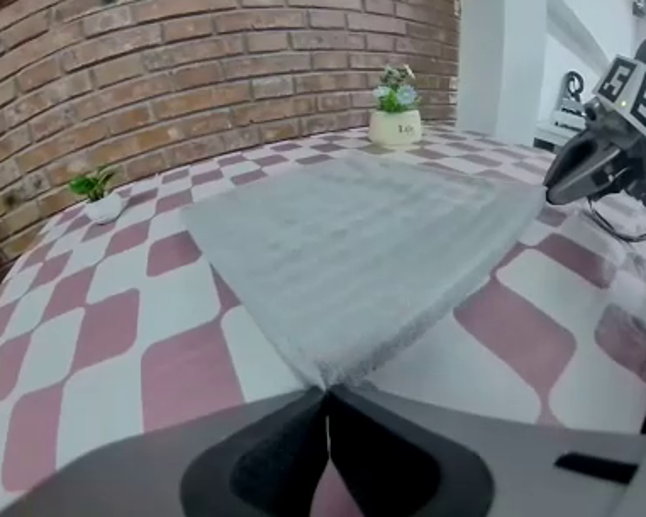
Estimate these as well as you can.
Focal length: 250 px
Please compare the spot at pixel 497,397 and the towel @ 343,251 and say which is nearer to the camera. Should be the spot at pixel 497,397.
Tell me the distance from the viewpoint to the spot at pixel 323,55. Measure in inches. About 23.9 in.
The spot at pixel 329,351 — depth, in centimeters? The spot at pixel 329,351 sits about 14.0 cm away.
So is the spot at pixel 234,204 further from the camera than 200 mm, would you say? Yes
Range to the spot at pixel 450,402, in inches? I'd estimate 4.7 in.
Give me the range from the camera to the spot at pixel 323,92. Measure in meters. About 0.666 m from the camera.
